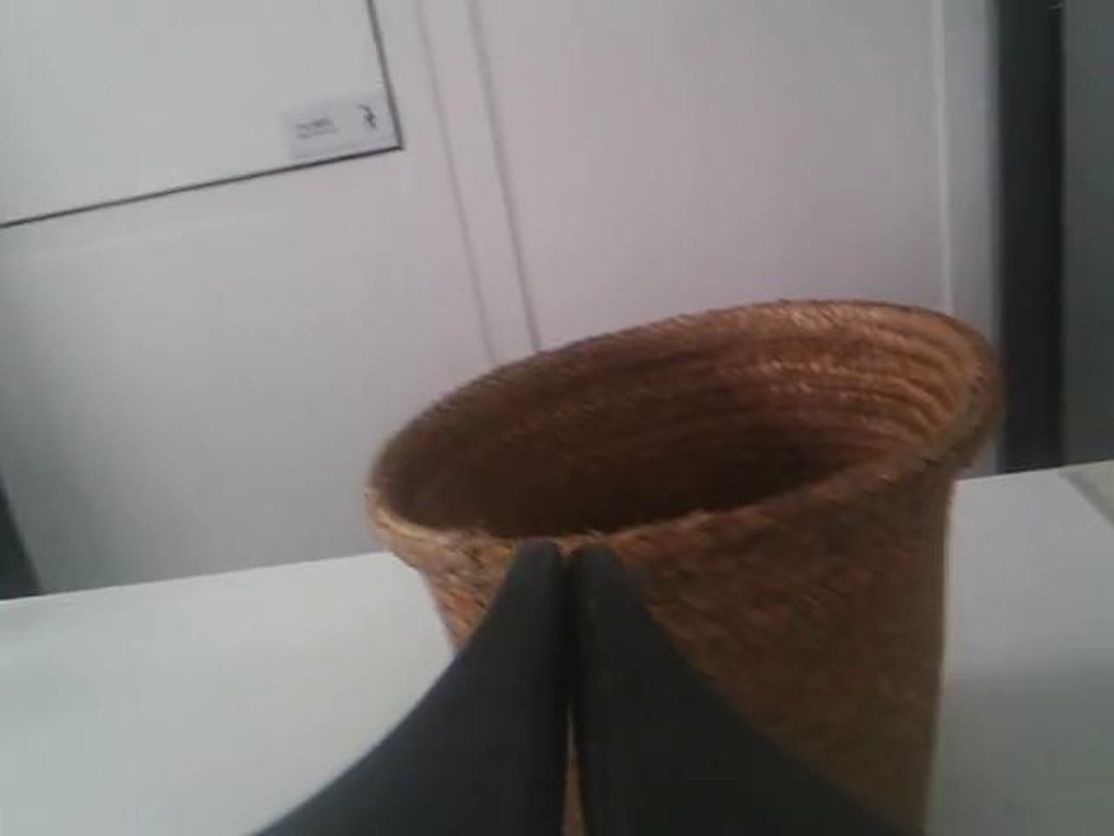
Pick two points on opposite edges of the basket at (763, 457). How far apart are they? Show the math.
Physical size ≈ 22.7 cm
Edges: (372, 472), (941, 573)
Size in pixels = √((941 - 372)² + (573 - 472)²) = 578 px
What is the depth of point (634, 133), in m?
1.095
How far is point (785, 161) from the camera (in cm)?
109.1
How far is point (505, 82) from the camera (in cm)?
108.8
